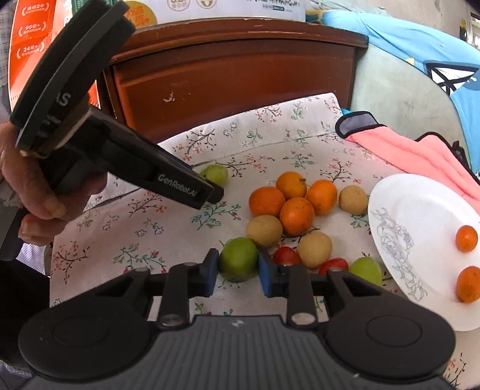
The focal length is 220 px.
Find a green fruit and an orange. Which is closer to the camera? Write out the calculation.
Green fruit: at (239, 256), depth: about 12.8 cm
Orange: at (297, 214), depth: about 17.4 cm
Compare the depths: 12.8 < 17.4
Answer: green fruit
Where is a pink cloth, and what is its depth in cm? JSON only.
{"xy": [385, 145], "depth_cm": 26.3}
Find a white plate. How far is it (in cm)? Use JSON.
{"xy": [415, 215], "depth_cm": 18.3}
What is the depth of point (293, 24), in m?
0.239
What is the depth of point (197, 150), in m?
0.283
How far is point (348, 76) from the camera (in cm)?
36.5
